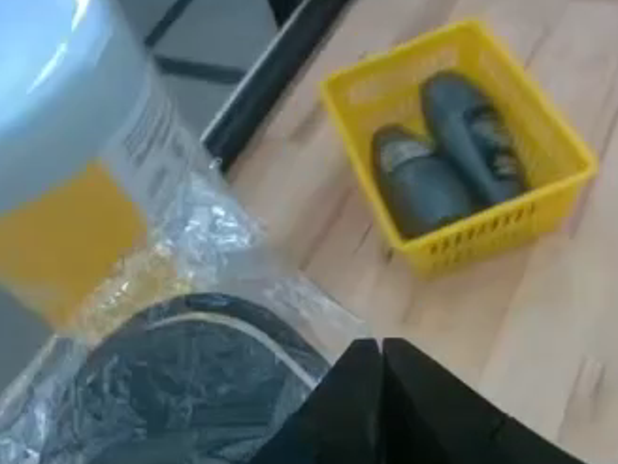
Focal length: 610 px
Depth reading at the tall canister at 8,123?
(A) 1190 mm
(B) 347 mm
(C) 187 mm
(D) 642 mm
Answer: (C) 187 mm
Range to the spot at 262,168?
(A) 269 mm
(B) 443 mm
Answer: (B) 443 mm
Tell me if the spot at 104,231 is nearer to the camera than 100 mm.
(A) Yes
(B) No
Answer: (B) No
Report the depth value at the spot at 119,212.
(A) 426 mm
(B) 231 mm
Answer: (B) 231 mm
